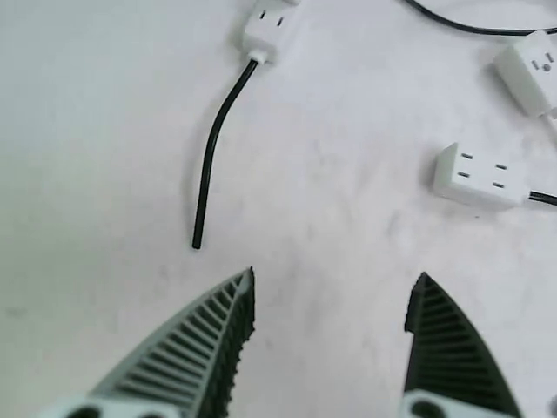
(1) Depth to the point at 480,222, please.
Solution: About 247 millimetres
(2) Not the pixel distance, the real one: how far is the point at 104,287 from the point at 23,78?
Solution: About 148 millimetres
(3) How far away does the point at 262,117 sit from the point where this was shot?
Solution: About 256 millimetres
